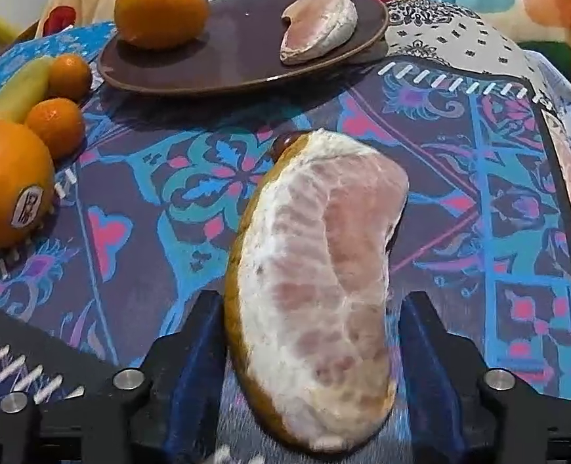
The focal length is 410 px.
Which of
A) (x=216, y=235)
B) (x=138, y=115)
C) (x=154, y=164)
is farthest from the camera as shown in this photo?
(x=138, y=115)

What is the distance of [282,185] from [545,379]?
10.4 centimetres

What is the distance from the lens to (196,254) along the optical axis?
14.6cm

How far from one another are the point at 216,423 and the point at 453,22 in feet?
0.900

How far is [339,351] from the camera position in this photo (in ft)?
0.338

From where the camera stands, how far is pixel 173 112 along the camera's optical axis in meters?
0.206

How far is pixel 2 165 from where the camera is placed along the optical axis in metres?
0.137

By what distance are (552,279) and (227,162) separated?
0.142 m

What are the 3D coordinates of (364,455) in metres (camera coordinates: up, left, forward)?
(-0.061, -0.020, 0.097)

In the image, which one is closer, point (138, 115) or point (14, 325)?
point (14, 325)

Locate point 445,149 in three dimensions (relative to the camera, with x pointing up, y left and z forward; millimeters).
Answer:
(37, -72, 169)

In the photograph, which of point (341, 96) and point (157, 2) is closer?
point (341, 96)

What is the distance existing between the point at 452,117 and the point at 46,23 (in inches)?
30.63

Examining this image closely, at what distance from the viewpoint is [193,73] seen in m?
0.228

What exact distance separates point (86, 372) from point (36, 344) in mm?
26

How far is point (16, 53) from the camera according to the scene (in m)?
0.342

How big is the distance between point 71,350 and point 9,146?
0.296 ft

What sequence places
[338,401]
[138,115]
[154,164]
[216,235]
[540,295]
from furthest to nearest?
[138,115] > [154,164] > [216,235] > [540,295] > [338,401]

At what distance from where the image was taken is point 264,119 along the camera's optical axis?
19.5 centimetres

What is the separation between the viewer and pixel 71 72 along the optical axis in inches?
8.87

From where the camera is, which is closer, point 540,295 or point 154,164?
point 540,295

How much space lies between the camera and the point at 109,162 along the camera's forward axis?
7.42 inches

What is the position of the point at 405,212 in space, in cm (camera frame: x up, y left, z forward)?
(0.7, -4.6, 15.0)
